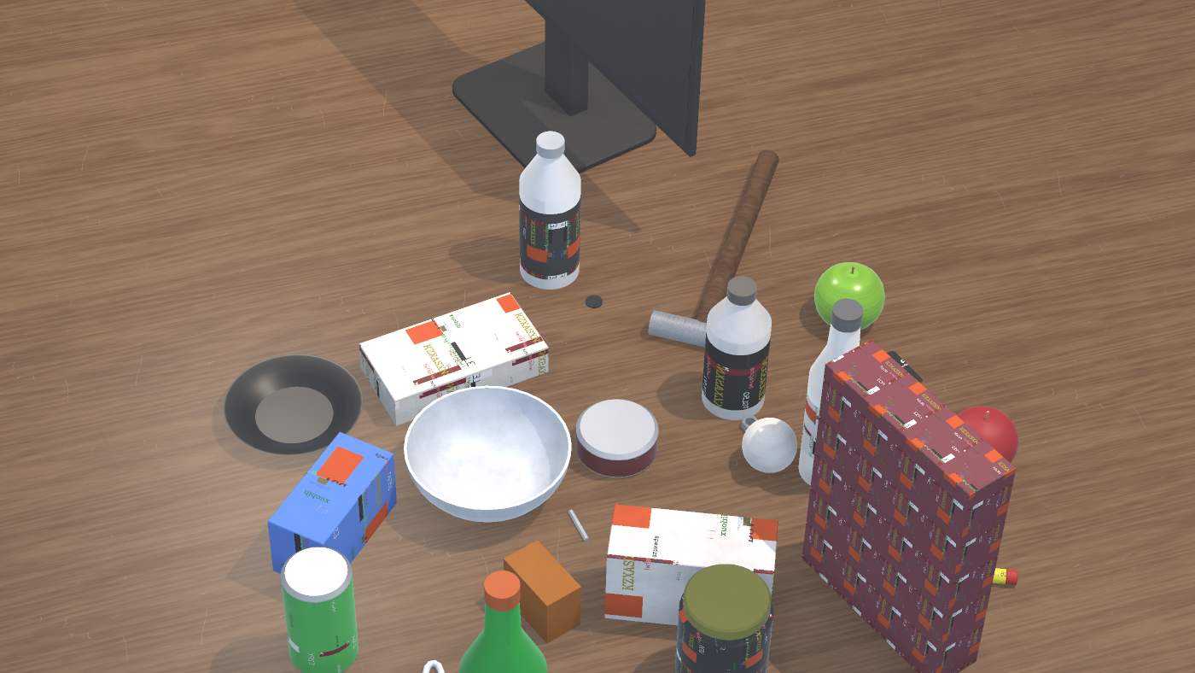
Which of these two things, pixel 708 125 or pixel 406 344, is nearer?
pixel 406 344

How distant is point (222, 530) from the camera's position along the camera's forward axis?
248.0cm

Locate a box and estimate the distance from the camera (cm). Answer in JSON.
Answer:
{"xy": [905, 511], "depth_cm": 226.2}

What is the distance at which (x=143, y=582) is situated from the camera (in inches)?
95.72

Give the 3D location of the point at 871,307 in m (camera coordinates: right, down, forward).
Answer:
(0.295, -0.031, 2.655)

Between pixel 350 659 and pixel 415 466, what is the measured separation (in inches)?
9.29

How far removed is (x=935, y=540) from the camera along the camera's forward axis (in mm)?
2240

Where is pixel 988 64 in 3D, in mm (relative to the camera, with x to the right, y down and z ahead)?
(479, -333, 3028)

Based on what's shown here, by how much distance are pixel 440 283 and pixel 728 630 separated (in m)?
0.65

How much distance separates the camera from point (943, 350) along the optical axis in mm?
2679

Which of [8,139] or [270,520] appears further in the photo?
[8,139]

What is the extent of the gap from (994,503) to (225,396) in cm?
83.8

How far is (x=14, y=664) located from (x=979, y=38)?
1.42 metres

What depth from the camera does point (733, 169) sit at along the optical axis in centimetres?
288.2

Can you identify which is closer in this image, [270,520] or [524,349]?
[270,520]

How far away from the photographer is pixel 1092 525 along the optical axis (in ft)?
8.22

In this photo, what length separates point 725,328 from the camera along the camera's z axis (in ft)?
8.27

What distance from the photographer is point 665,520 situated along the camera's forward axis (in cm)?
237.8
